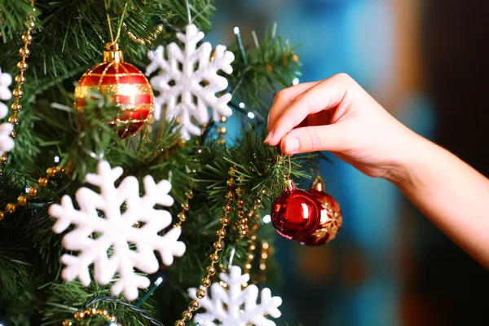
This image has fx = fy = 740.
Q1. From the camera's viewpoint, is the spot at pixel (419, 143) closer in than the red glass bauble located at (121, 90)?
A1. No.

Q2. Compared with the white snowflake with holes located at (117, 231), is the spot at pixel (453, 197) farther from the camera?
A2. Yes.

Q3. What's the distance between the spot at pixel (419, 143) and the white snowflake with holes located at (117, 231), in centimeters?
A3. 40.9 cm.

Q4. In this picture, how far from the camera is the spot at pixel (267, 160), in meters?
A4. 0.658 m.

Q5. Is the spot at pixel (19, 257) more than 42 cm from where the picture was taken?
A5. Yes.

